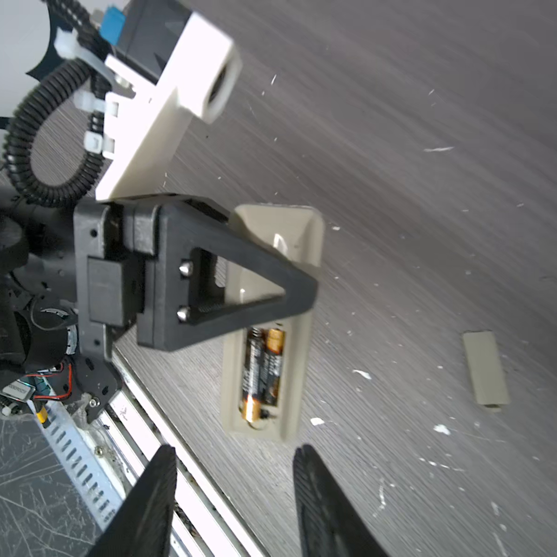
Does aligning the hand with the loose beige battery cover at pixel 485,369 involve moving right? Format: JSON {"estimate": true}
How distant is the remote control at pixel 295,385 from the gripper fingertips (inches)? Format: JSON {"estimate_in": 3.5}
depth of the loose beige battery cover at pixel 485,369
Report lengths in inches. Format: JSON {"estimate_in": 10.4}
